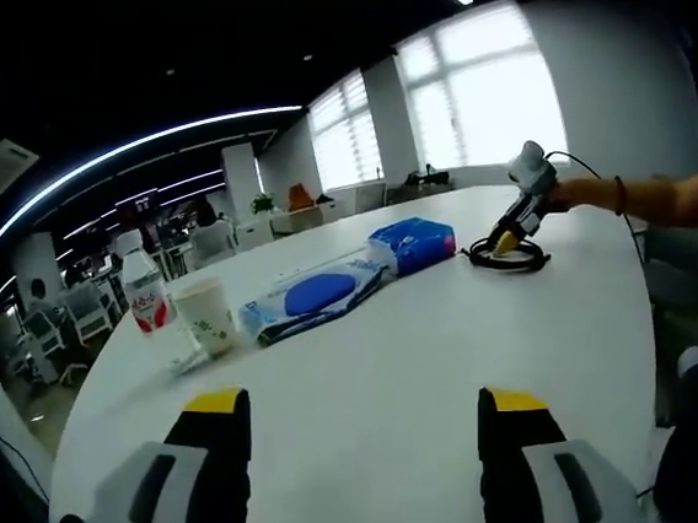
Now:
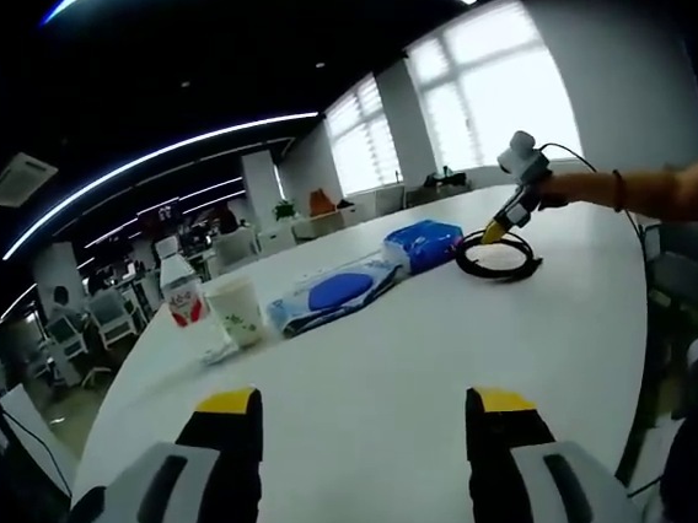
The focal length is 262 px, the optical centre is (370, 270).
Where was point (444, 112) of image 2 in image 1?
[430, 111]
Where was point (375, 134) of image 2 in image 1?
[358, 130]
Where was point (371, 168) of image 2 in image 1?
[353, 164]
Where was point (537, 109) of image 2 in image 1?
[526, 113]
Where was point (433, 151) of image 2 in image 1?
[416, 149]
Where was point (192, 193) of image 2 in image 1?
[171, 184]
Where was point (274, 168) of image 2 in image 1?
[255, 161]
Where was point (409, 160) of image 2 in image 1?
[392, 157]
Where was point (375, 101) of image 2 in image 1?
[360, 96]
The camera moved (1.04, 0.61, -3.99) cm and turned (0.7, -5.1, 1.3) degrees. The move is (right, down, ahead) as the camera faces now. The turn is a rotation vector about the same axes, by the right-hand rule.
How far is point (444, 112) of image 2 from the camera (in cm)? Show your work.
In image 1: (430, 111)
Lens distortion: too large to triangulate
Depth by eye ≈ 257.2 cm
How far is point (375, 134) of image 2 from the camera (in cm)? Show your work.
In image 1: (358, 130)
Lens distortion: too large to triangulate
Depth by eye ≈ 361.9 cm
